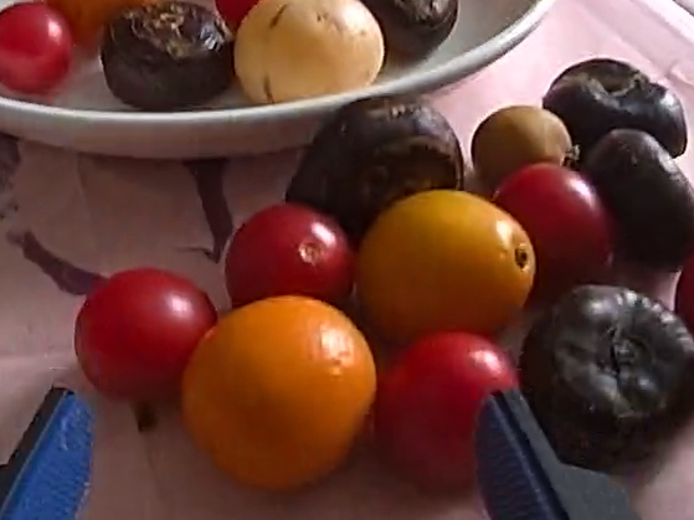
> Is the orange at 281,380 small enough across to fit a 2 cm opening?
no
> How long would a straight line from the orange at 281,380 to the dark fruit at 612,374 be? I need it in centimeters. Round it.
about 7 cm
